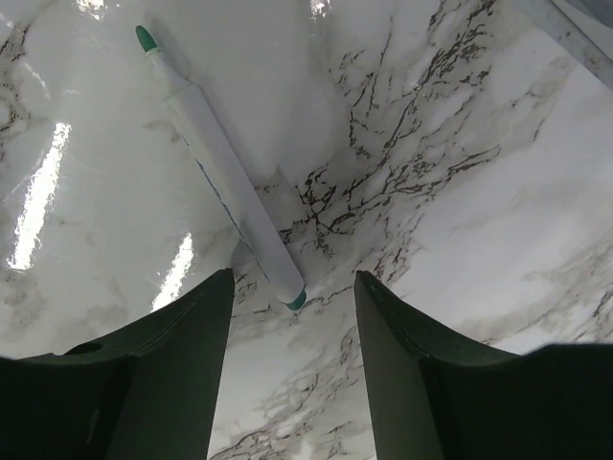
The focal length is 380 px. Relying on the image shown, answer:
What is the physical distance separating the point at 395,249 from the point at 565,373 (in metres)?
0.13

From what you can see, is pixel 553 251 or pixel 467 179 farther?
pixel 553 251

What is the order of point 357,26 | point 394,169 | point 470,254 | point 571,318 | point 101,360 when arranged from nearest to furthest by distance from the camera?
1. point 101,360
2. point 357,26
3. point 394,169
4. point 470,254
5. point 571,318

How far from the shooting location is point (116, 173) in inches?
5.10

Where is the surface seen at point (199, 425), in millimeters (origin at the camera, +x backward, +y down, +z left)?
(-108, 56, 32)

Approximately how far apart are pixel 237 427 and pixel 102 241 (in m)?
0.13

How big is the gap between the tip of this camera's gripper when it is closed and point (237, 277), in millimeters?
25

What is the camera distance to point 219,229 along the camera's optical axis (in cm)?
14.5

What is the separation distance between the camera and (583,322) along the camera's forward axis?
19.5 centimetres

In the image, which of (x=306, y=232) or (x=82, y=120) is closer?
(x=82, y=120)

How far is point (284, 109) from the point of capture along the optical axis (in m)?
0.13

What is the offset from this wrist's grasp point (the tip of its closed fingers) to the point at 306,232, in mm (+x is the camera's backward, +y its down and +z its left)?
(0, -20, -6)

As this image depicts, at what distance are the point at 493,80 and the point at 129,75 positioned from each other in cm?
12.1

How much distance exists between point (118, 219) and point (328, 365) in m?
0.12

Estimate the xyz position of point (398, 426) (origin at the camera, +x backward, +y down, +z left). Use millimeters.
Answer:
(-79, 41, -19)

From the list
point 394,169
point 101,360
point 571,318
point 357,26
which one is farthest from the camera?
point 571,318

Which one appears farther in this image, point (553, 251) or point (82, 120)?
point (553, 251)

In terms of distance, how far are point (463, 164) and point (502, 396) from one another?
0.380 ft

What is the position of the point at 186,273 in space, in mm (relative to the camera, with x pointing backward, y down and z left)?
(-152, 16, 50)

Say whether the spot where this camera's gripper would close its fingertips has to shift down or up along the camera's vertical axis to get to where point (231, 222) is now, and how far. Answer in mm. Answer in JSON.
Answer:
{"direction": "up", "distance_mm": 23}

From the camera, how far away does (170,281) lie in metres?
0.15

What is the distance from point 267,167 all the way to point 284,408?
0.441 feet

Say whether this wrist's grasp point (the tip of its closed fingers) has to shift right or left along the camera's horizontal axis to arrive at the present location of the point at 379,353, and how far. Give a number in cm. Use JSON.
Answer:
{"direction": "right", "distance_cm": 2.5}

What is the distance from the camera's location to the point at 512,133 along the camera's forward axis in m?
0.14

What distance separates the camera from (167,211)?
0.14 metres

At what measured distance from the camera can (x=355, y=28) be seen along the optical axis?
11.6cm

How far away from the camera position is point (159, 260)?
148mm
